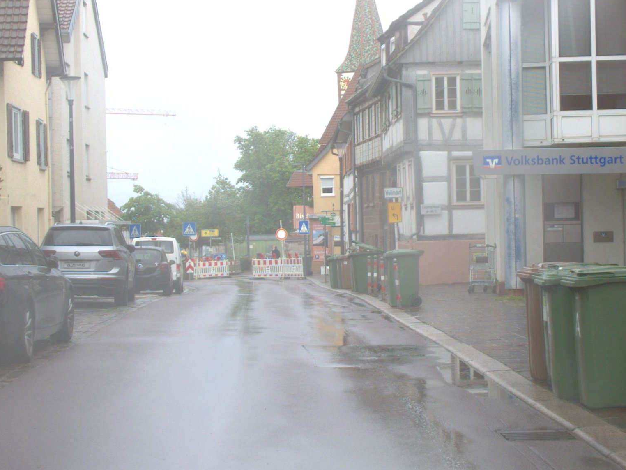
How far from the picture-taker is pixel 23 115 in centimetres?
3977

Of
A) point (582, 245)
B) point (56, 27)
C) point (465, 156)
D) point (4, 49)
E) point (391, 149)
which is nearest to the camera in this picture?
point (582, 245)

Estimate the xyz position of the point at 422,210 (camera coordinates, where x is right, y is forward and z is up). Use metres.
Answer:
(3.46, 44.42, 0.76)

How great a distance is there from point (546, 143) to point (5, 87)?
1723 cm

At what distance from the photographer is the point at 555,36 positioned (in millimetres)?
28385

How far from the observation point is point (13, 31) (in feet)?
128

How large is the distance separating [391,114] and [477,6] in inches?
488

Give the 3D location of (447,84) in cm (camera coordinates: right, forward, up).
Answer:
(405, 4253, 451)

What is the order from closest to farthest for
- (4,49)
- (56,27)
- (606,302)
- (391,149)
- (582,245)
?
(606,302) → (582,245) → (4,49) → (56,27) → (391,149)

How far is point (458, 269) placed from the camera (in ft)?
139

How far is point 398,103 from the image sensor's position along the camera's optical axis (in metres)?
50.2

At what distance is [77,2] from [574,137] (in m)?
29.6

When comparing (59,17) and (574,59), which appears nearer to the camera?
(574,59)

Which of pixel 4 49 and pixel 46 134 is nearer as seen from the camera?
pixel 4 49

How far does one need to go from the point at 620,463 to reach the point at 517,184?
21.6m

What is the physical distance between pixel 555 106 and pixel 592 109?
1.09 m

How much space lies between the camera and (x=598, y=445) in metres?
9.55

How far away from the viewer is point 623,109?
27.5 metres

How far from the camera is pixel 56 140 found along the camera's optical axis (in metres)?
46.1

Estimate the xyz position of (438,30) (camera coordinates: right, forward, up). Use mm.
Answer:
(3736, 42179, 6077)

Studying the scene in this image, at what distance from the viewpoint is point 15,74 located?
3918 cm

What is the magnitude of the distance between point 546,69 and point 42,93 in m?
19.7

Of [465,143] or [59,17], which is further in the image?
[59,17]
